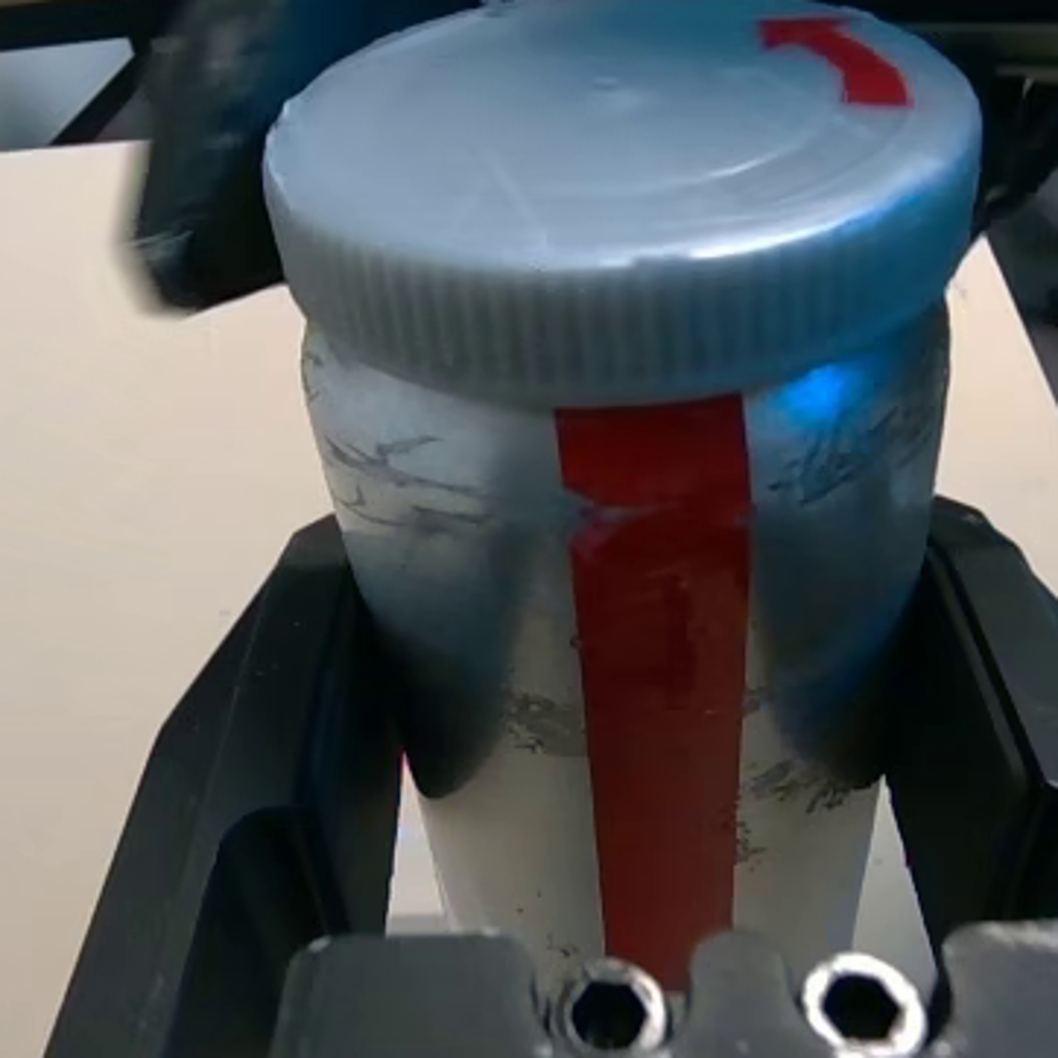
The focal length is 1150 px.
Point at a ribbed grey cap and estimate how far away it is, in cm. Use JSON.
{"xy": [618, 182], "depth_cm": 7.7}
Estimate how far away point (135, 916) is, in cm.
7.4
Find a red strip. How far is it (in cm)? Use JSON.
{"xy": [661, 626], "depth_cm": 8.6}
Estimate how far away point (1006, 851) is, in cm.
8.2
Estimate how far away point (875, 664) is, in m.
0.10
